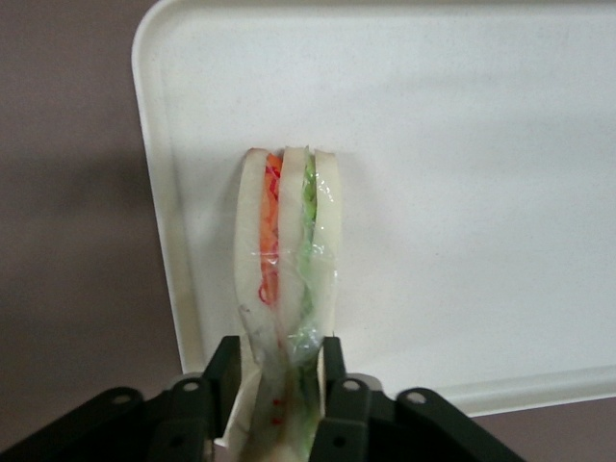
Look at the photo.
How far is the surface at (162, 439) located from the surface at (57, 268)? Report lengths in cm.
16.5
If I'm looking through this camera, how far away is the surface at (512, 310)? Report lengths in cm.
25.7
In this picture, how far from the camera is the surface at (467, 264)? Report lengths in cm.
24.2
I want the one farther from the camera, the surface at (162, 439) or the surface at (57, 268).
surface at (57, 268)
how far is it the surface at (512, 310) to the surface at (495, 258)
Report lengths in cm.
4.4
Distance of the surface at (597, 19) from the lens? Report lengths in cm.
20.9
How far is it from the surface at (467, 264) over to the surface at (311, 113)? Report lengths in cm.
13.8
